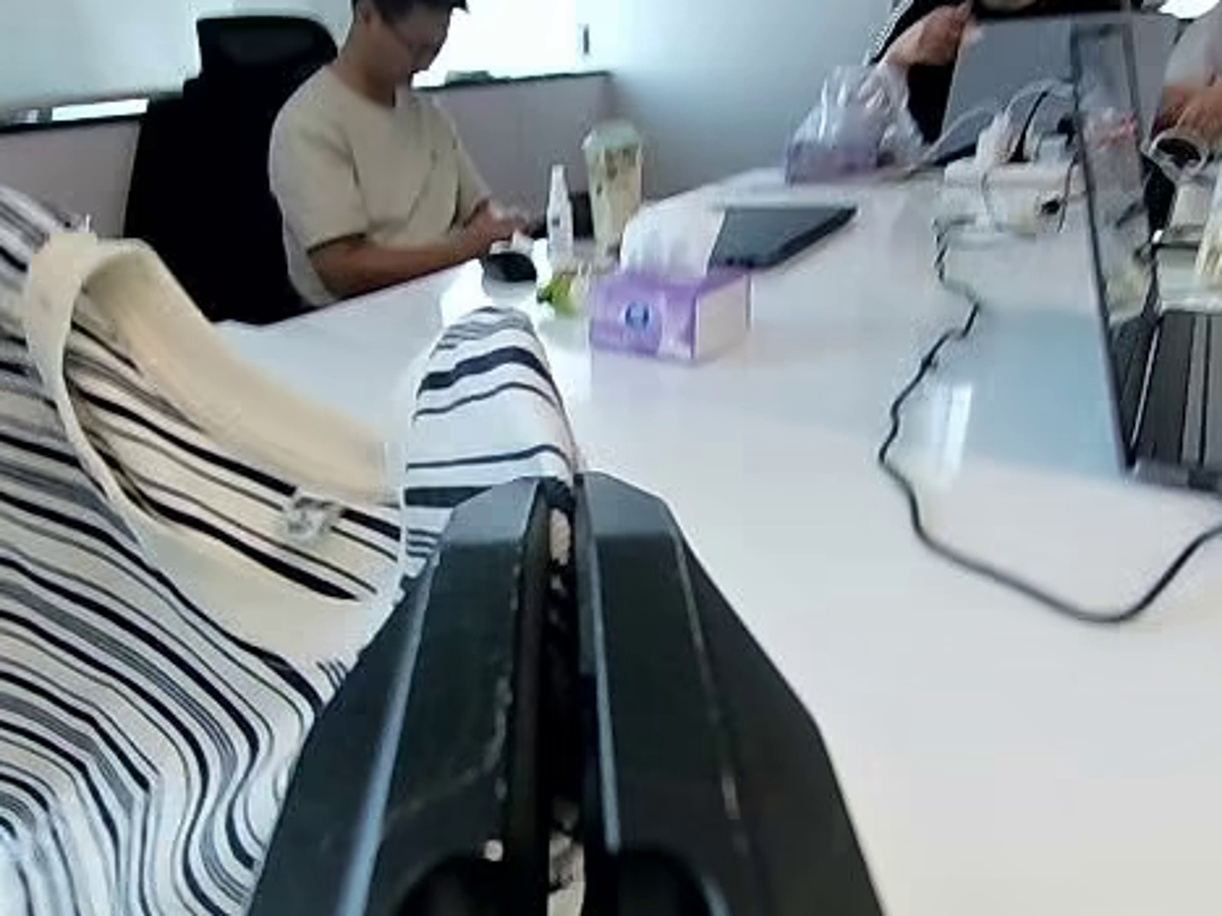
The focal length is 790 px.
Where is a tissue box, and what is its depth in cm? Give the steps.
Position in the image: (684, 320)
Edge pixels: (590, 315), (749, 315)
Size in the image = 749 - 590 = 159 px
Physical size: about 13.5 cm
Distance = focal length * physical size / size in the image = 790 * 13.5 / 159 = 67.1 cm
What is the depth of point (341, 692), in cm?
6.5
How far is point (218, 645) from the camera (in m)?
0.201
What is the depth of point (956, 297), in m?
0.731
